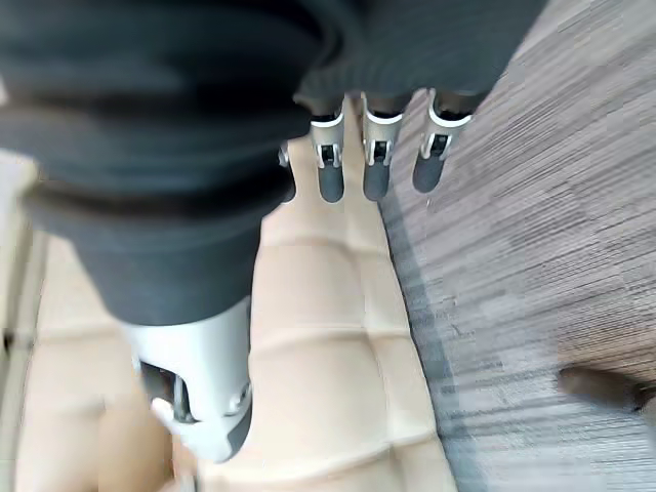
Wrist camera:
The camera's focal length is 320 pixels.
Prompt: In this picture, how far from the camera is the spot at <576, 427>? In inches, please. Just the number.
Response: 20.7

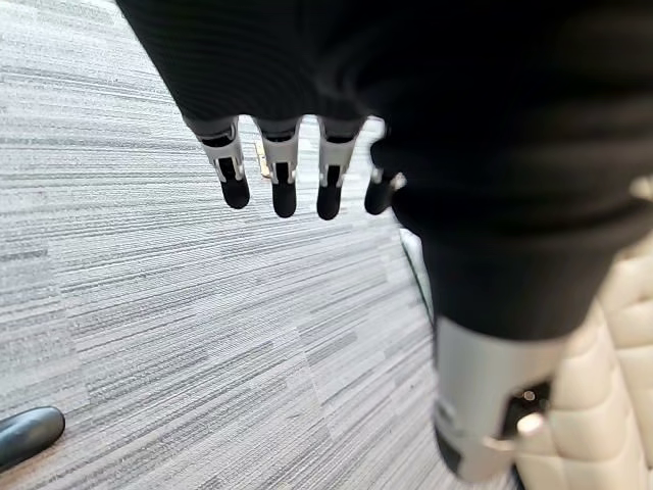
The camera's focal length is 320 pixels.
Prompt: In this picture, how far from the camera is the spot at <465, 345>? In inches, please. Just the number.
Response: 2.5

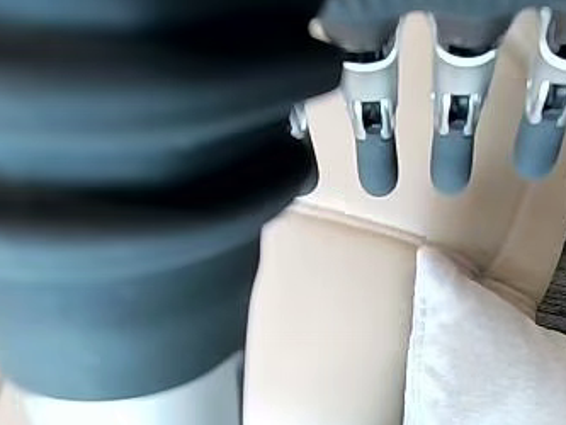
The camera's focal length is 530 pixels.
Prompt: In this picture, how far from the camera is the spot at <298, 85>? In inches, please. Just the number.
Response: 2.7

